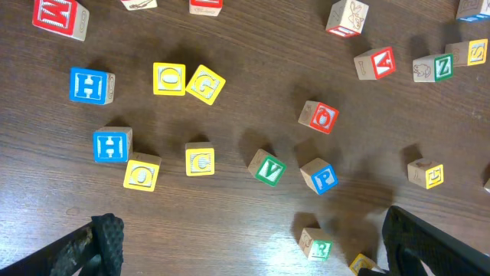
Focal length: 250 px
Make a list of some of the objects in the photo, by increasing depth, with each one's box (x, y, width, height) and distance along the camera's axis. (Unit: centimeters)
- red letter block: [33, 0, 57, 41], 21.2 cm
- blue letter block: [70, 67, 45, 38], 22.6 cm
- blue letter block: [93, 127, 39, 36], 24.1 cm
- yellow letter block: [153, 63, 32, 33], 24.2 cm
- yellow letter block: [186, 65, 40, 40], 25.2 cm
- yellow letter block: [123, 153, 39, 39], 25.5 cm
- yellow letter block: [185, 143, 29, 33], 26.6 cm
- red letter block: [326, 0, 43, 38], 27.2 cm
- red letter block: [299, 100, 40, 34], 29.1 cm
- red letter block: [354, 47, 42, 33], 29.3 cm
- blue letter block: [312, 165, 26, 30], 31.0 cm
- yellow letter block: [445, 38, 43, 29], 32.1 cm
- yellow letter block: [407, 158, 37, 31], 34.9 cm

